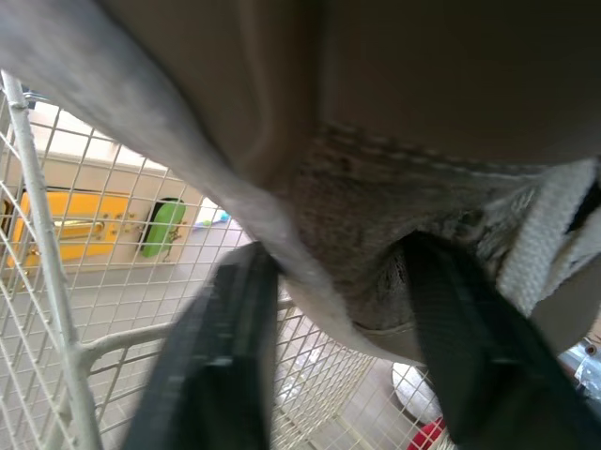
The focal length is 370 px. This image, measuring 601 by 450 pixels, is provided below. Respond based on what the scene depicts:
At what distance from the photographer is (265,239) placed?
7.4 cm

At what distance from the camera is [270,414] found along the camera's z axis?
2.71 inches

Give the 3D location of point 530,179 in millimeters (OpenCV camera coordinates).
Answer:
(44, -9, 71)

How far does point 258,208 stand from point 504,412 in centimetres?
5.6

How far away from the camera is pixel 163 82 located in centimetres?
5.8

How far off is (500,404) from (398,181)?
0.140 feet

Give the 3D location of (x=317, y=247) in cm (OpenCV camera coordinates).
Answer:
(0.3, 0.5, 7.5)

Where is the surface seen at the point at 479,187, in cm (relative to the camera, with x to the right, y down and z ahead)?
(3.3, -0.7, 6.9)

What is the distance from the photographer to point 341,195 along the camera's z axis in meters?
0.063

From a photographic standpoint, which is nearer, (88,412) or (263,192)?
(263,192)

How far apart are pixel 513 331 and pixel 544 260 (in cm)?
3.8

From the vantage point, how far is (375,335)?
0.370ft

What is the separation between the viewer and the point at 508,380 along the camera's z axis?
0.061m

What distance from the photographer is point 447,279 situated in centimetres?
7.1

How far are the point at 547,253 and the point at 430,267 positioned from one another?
0.039m

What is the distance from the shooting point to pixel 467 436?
0.229ft

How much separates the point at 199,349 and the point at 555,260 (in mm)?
96

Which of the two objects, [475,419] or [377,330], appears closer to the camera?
[475,419]

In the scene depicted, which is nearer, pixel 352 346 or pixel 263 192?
pixel 263 192

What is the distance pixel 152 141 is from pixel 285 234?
2.9cm

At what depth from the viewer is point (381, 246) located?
79mm
